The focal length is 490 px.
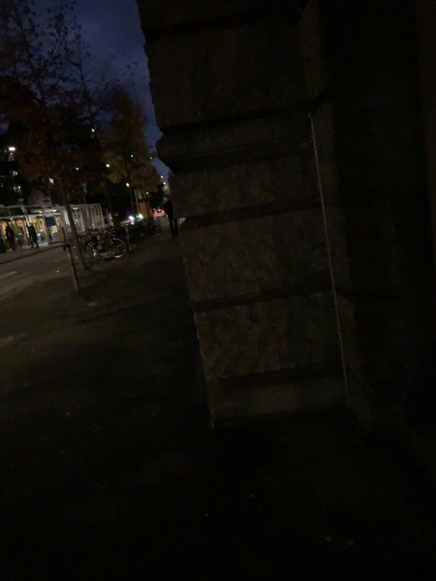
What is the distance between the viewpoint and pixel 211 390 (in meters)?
3.03

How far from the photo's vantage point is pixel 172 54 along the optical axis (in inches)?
104

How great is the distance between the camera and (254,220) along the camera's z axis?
2803 mm

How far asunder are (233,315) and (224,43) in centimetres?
153

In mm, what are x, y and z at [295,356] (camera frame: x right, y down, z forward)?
(480, 443, 2977)

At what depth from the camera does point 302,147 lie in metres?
2.73

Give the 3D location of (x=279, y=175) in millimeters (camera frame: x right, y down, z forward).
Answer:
(355, -623, 2760)

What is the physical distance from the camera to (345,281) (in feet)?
8.46

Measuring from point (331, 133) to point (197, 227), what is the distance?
2.94ft

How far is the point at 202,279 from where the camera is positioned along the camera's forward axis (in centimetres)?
285

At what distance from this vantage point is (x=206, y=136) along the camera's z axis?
2.71m

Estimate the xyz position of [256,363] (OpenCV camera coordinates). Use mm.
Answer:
(243, 485, 2979)

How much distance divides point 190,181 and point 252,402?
139cm

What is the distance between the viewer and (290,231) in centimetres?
283

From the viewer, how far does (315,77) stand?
265 cm
